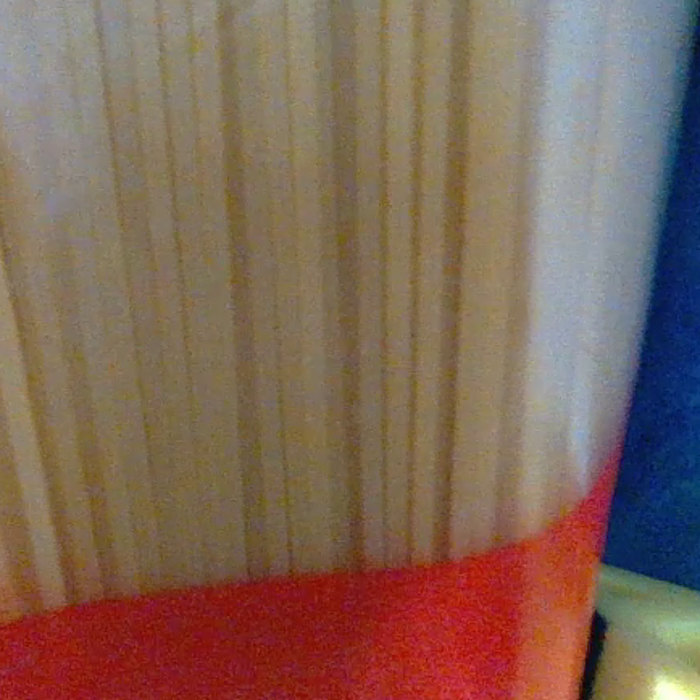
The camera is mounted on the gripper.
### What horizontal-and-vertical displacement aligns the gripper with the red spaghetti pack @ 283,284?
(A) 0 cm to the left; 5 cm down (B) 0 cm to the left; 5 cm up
B

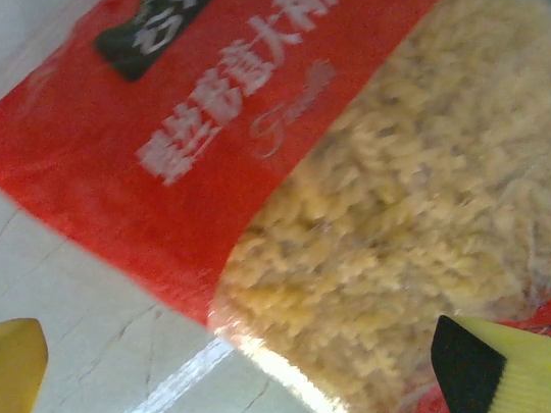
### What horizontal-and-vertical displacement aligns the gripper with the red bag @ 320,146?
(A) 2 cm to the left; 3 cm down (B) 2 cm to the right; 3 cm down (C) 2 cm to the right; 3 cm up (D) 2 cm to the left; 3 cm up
C

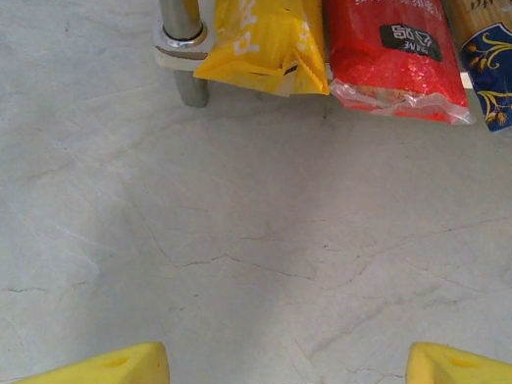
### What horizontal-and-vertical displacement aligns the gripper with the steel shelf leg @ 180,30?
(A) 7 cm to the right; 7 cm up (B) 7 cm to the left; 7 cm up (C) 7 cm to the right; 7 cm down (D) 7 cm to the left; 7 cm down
B

